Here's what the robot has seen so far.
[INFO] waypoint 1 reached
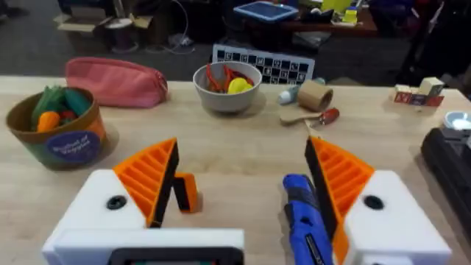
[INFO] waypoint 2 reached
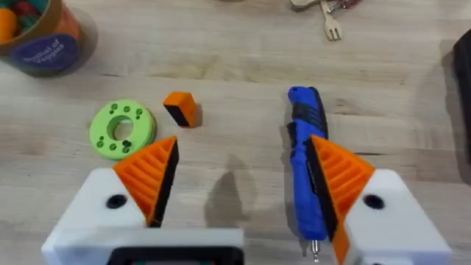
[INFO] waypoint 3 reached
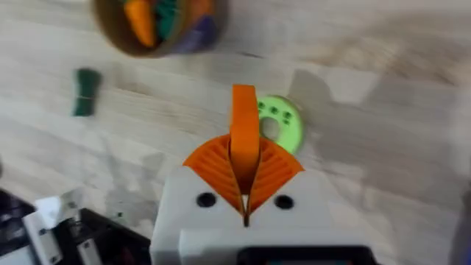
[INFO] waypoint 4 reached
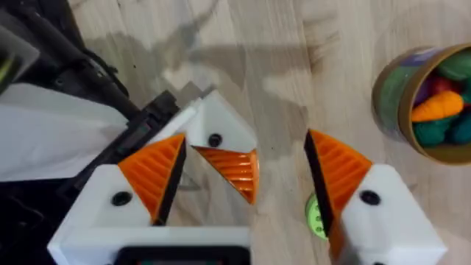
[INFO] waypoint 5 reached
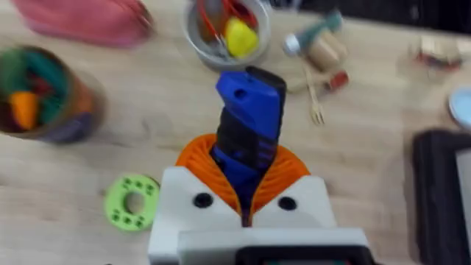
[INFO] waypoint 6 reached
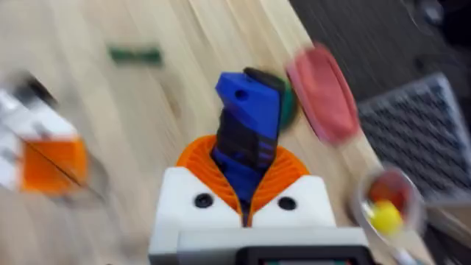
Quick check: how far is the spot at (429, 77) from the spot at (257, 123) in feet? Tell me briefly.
Just about 8.8 ft.
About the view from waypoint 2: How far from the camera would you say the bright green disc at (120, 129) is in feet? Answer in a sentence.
I'd estimate 1.3 ft.
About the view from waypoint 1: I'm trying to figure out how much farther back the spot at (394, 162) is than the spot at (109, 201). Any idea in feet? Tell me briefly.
Around 1.2 ft, I think.
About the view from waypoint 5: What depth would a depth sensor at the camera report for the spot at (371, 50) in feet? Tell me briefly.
1.9 ft from the camera.
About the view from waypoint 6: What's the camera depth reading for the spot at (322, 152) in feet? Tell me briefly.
Maybe 2.0 ft.
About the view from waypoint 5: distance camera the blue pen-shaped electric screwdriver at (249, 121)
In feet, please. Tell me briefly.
Roughly 0.5 ft from the viewpoint.
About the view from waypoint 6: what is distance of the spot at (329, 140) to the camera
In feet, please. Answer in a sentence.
That's 2.0 ft.
